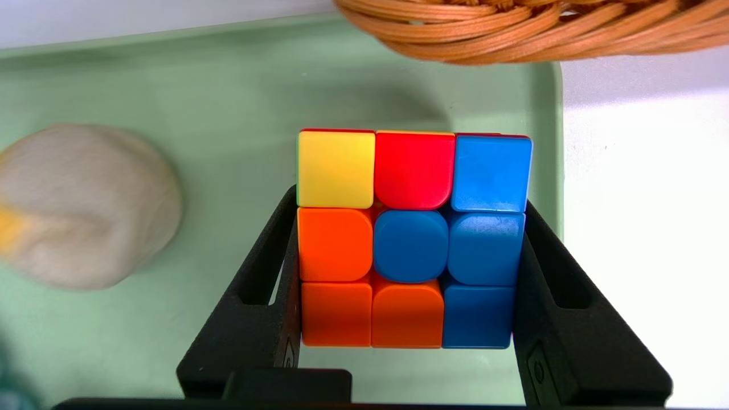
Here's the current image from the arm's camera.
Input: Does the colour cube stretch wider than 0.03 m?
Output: Yes.
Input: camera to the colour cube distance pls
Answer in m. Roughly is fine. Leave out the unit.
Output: 0.10
